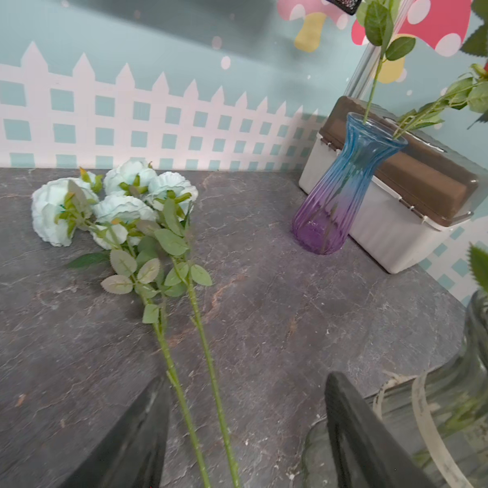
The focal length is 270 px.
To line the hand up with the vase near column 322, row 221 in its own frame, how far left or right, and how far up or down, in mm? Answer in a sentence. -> The in-plane displacement from the gripper axis to the vase near column 322, row 221 amounts to 135 mm right and 107 mm down.
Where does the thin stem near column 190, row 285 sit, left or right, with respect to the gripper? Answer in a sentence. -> In the photo, the thin stem near column 190, row 285 is found to the left of the gripper.
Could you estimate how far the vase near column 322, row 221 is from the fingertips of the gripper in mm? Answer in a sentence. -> The vase near column 322, row 221 lies roughly 419 mm from the fingertips.
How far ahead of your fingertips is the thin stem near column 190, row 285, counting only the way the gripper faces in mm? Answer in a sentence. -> Only counting the approach direction, the thin stem near column 190, row 285 is forward of the fingertip plane by 194 mm.
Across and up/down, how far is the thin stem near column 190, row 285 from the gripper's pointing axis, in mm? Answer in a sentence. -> In the end effector's frame, pointing the fingers straight at the thin stem near column 190, row 285 calls for a shift of 65 mm left and 101 mm down.
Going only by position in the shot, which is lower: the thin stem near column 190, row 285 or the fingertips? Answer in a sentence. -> In the shot, the fingertips appear lower than the thin stem near column 190, row 285.
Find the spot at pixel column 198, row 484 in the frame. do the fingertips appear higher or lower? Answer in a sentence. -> The fingertips are higher in the frame.
